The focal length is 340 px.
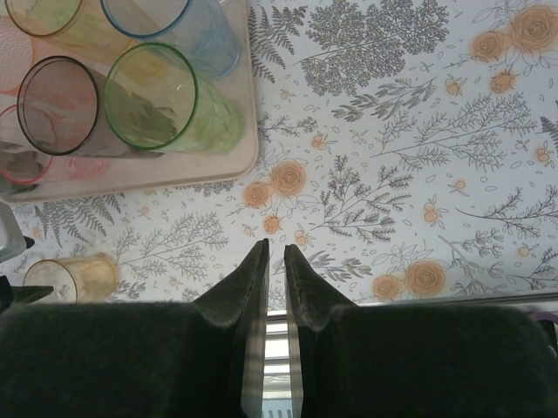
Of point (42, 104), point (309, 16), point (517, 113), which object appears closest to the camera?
point (42, 104)

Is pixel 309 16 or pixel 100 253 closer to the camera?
pixel 309 16

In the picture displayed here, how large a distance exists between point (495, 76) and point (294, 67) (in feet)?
0.673

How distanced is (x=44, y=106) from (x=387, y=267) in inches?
14.38

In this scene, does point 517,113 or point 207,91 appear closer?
point 207,91

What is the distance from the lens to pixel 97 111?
27.4 cm

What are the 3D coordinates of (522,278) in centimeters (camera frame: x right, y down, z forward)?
(24.1, 7.1, 33.9)

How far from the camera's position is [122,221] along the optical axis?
43.7cm

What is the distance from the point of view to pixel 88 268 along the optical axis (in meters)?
0.392

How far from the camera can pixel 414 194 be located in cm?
35.9

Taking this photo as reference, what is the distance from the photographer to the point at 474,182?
345 mm

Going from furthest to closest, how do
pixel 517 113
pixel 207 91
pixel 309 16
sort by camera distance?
pixel 309 16, pixel 517 113, pixel 207 91

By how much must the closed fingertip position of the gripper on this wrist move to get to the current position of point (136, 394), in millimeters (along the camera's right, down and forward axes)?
(-13, 0, -114)

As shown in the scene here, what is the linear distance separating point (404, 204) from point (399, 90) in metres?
0.120

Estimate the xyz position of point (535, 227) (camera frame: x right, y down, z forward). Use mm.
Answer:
(252, 20, 335)

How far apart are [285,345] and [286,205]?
6.35 inches

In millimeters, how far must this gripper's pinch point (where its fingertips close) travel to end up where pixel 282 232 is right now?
242

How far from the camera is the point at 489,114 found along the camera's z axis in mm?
340

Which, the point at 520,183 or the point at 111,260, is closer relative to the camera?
the point at 520,183

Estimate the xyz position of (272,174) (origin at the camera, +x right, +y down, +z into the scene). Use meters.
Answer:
(-0.009, -0.038, 0.391)

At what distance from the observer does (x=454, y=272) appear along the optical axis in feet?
1.157

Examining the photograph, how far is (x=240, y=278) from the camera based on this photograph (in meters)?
0.104

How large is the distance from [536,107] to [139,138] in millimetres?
372

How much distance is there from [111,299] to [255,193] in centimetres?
23.9

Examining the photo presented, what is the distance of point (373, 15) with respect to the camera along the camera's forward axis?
14.23 inches

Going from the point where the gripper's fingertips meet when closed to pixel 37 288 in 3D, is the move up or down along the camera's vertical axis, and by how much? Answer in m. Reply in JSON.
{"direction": "down", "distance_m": 0.060}

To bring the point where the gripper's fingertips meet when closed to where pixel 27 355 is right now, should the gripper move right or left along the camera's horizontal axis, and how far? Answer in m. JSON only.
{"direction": "left", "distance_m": 0.022}
